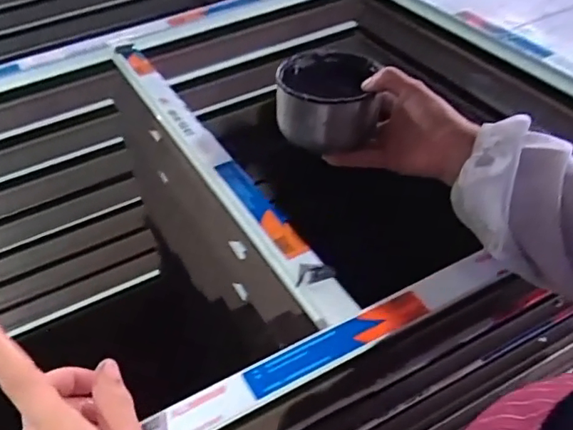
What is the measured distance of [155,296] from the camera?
116.9 cm

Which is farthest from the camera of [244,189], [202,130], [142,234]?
[142,234]

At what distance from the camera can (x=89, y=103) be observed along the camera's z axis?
82.7 cm

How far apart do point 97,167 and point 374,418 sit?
2.073 feet

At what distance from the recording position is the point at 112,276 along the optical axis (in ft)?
3.592

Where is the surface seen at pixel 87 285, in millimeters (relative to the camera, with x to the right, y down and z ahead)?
(-406, 143, 1086)

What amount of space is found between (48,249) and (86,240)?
0.233ft

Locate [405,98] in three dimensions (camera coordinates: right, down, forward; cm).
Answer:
(10.6, -10.3, 50.4)

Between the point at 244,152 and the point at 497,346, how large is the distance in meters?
0.636

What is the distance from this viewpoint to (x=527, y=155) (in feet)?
1.501

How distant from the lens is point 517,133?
46.2 cm

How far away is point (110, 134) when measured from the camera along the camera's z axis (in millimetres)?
873

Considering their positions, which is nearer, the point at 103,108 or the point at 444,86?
the point at 103,108

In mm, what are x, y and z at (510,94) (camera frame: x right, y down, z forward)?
(309, -166, 792)

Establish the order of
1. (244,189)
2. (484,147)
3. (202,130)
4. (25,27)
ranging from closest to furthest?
(484,147), (244,189), (202,130), (25,27)

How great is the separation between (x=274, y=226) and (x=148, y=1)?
5.745 feet

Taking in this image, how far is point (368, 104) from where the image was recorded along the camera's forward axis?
527 mm

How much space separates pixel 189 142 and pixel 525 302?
1.239 feet

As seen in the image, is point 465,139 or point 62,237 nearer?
point 465,139

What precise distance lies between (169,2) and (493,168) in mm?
1825

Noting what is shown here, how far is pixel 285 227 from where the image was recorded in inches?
19.74

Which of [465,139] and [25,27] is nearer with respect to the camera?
[465,139]

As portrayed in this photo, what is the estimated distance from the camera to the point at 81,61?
0.808 m
